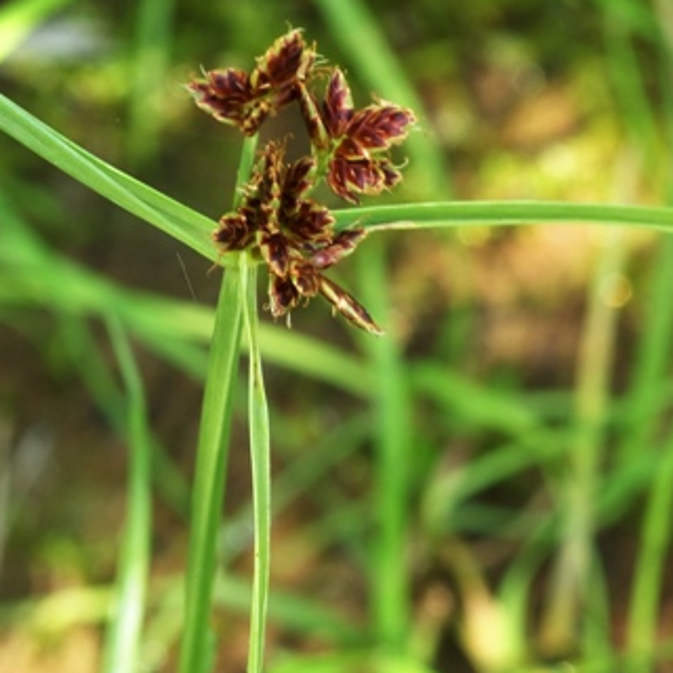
What's the z-distance of the dark red florets seen at [293, 184] from the camera?
About 15.7 cm.
